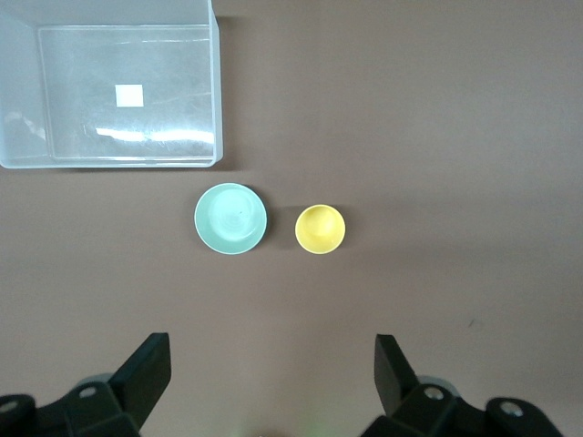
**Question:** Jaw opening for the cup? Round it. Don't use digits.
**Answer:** Eight centimetres

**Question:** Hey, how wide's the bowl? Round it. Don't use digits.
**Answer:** Twelve centimetres

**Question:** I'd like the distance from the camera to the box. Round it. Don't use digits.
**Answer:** Fifty-five centimetres

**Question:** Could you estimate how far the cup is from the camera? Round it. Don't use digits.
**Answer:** Sixty-one centimetres

